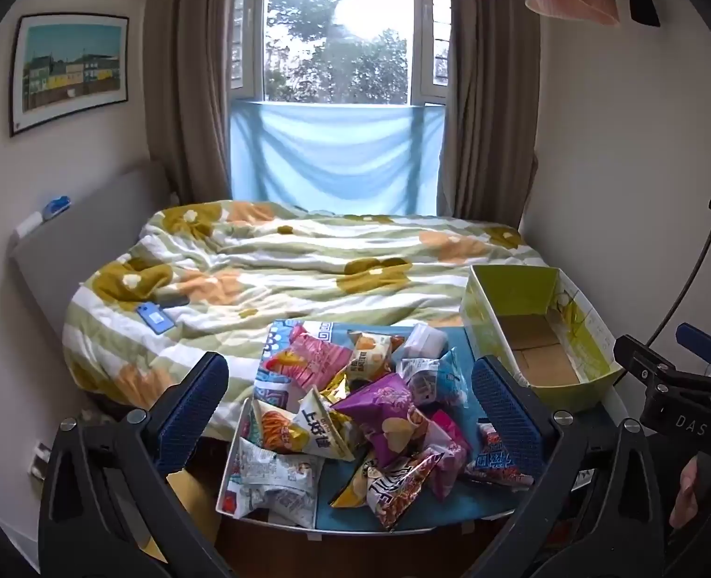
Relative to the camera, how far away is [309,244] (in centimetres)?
118.7

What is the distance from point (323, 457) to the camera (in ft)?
1.208

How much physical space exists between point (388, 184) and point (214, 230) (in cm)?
97.8

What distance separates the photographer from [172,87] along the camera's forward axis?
39.98 inches

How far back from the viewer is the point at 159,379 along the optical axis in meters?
0.665

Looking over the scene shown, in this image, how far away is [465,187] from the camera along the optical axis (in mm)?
1448

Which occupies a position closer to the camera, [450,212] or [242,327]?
[242,327]

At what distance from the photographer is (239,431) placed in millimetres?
372

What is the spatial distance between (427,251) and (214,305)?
0.859 meters

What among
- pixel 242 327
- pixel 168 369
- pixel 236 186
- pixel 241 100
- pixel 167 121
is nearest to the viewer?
pixel 168 369

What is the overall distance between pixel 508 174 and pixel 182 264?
1.711 metres

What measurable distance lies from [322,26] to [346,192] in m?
1.037

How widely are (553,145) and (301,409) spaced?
1.547 meters

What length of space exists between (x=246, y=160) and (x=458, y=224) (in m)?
1.243

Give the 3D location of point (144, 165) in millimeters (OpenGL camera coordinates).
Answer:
(-1165, 665, -1168)

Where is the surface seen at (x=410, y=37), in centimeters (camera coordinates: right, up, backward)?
(31.0, 137.1, -111.0)

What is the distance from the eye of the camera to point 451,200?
1.462 meters

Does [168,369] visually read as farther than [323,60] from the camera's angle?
No

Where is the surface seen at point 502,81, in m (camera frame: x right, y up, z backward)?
(0.762, 1.045, -1.044)

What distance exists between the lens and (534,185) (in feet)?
4.416

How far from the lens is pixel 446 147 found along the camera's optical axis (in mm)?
1305

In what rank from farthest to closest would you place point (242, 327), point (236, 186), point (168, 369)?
1. point (236, 186)
2. point (242, 327)
3. point (168, 369)

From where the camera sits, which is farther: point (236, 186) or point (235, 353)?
point (236, 186)
